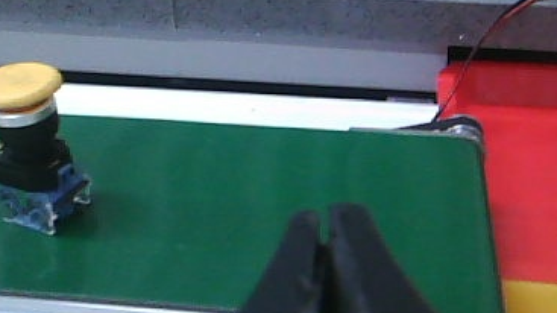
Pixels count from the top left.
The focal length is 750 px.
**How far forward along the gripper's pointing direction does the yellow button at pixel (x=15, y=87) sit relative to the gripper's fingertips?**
The yellow button at pixel (x=15, y=87) is 21.8 centimeters ahead.

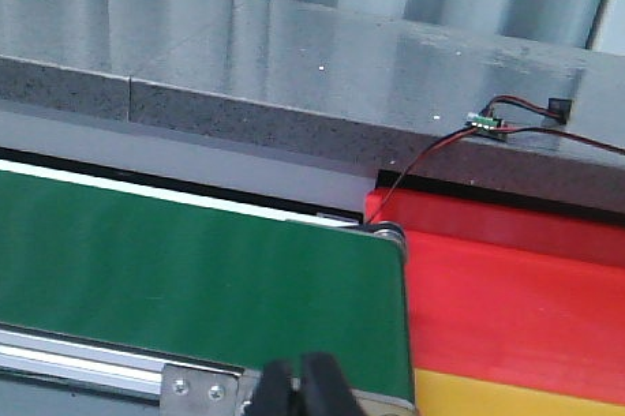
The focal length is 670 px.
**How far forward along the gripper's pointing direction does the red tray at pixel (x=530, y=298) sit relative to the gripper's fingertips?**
The red tray at pixel (x=530, y=298) is 37.2 centimeters ahead.

